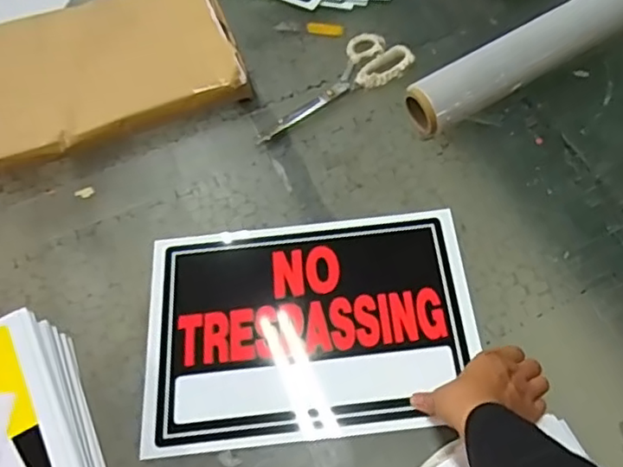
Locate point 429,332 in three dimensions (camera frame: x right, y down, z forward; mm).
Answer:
(128, 107, 659)

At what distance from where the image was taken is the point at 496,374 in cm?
53.1

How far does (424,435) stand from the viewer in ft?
1.962

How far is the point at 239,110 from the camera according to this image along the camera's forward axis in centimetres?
86.2

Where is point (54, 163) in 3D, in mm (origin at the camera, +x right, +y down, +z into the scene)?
(-328, -89, 812)

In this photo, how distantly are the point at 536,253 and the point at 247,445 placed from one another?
1.261ft

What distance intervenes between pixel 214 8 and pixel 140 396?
22.47 inches

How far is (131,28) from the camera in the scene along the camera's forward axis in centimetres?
89.5

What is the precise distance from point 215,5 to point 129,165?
293 millimetres

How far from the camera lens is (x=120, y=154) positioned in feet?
2.701

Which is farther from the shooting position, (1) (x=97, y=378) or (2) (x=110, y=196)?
(2) (x=110, y=196)

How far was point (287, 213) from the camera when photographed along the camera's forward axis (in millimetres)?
763

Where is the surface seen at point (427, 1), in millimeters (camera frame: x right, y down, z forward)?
(183, -364, 956)

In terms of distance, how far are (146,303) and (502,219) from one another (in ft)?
1.412

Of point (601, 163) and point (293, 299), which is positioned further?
point (601, 163)

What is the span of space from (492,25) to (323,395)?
59.9 cm

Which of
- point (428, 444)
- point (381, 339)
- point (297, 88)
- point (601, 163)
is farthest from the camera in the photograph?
point (297, 88)

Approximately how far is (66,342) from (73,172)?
0.251 meters

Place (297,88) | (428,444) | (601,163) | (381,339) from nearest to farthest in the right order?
1. (428,444)
2. (381,339)
3. (601,163)
4. (297,88)

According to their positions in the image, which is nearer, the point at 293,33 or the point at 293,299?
the point at 293,299

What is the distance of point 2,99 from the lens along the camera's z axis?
2.787 feet

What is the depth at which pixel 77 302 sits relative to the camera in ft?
2.351

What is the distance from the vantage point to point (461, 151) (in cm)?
79.1
